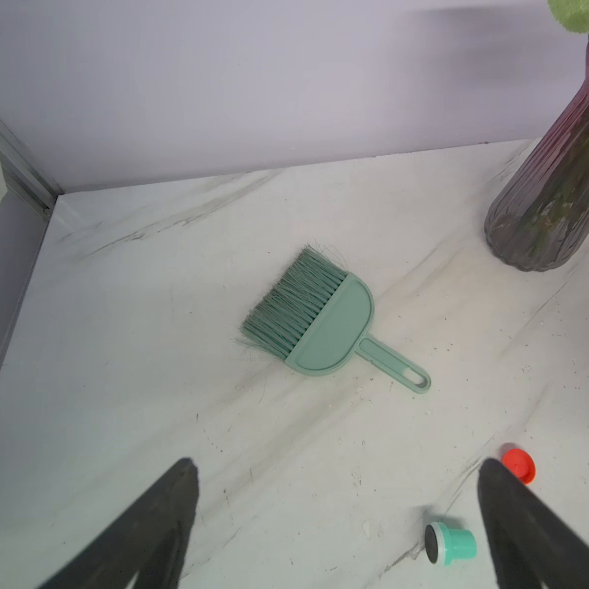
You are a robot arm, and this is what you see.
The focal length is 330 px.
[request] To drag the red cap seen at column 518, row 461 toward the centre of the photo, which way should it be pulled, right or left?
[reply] left
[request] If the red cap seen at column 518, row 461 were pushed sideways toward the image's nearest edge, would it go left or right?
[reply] right
